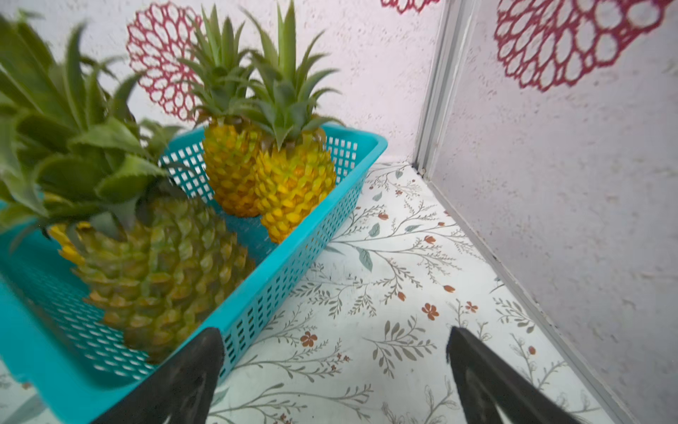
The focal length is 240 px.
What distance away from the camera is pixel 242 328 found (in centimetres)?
18.1

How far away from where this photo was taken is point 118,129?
0.122 meters

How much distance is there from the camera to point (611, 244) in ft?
0.754

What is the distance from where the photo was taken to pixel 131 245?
0.141m

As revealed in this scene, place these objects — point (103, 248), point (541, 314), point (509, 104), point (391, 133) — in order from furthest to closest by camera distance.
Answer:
point (391, 133) → point (509, 104) → point (541, 314) → point (103, 248)

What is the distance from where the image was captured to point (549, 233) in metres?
0.288

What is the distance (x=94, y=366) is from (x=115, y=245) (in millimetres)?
58

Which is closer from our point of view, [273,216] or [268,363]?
[268,363]

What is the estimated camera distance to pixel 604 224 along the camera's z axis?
23.4 centimetres

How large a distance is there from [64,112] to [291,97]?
0.144m

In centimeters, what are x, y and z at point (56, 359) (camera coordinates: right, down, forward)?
(-13.1, 6.7, 11.1)

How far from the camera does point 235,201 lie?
1.087 feet

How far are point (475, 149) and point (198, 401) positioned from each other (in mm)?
459

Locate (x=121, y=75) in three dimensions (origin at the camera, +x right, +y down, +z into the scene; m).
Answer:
(-0.368, -0.212, 0.405)

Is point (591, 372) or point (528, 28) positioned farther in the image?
point (528, 28)

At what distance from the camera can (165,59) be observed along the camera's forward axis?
1.320 feet

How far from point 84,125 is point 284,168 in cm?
13.7
